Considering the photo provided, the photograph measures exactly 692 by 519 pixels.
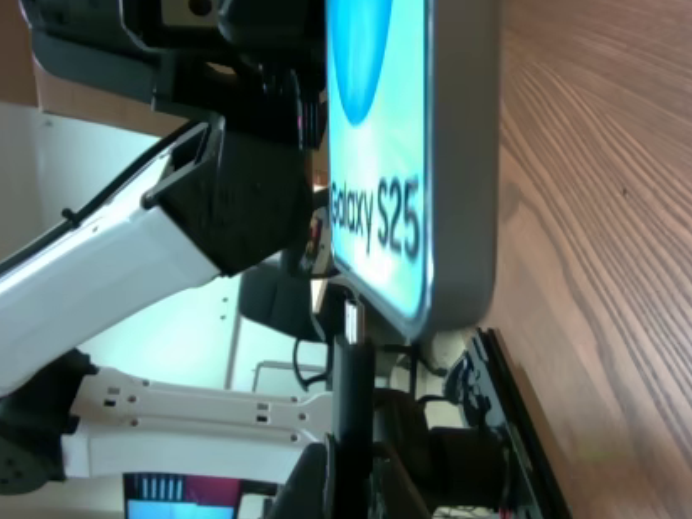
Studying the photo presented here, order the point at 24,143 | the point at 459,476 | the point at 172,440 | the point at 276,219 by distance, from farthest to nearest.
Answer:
the point at 24,143, the point at 459,476, the point at 172,440, the point at 276,219

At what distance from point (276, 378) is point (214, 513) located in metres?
1.996

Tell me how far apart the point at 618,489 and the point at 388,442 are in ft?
0.523

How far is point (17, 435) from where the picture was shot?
334mm

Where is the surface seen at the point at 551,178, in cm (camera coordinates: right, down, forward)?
(18.5, -7.2, 48.8)

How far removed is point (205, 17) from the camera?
15.1 centimetres

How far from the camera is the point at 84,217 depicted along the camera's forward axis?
283 mm

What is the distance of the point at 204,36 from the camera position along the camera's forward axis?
0.153 metres

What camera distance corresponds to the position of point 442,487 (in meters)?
0.417

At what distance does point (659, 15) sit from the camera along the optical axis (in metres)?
0.382

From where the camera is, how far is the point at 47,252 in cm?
27.9

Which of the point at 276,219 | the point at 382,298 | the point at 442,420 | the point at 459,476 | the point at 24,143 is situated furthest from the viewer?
the point at 24,143

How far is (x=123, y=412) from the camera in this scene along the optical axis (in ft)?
1.199

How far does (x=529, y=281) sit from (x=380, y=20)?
0.466m

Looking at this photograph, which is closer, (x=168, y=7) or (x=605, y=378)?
(x=168, y=7)

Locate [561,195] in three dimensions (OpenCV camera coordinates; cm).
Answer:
(18.7, -5.5, 46.9)

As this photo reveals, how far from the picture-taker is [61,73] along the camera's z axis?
0.228m

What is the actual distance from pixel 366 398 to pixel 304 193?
0.163 m

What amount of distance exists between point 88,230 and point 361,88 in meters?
0.230

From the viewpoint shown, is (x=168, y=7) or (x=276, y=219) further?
(x=276, y=219)

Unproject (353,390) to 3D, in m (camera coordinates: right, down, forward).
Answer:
(0.001, 0.022, 0.092)

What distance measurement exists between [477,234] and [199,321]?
370.2cm

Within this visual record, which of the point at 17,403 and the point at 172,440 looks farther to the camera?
the point at 172,440
